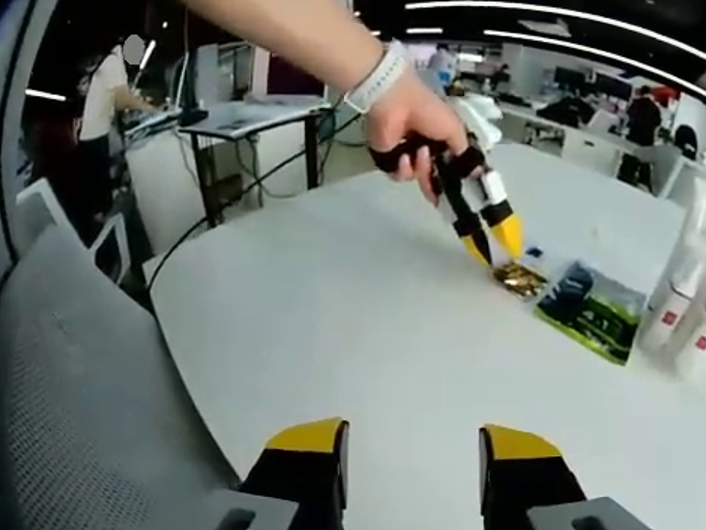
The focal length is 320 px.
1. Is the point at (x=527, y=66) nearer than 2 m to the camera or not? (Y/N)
N
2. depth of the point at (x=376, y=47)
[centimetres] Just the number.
21.9
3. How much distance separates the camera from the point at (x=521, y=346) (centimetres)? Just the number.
25.1
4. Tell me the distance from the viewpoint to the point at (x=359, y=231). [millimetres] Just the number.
430
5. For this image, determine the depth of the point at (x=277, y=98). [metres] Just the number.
0.720
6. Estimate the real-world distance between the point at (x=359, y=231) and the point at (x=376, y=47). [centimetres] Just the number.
25.2
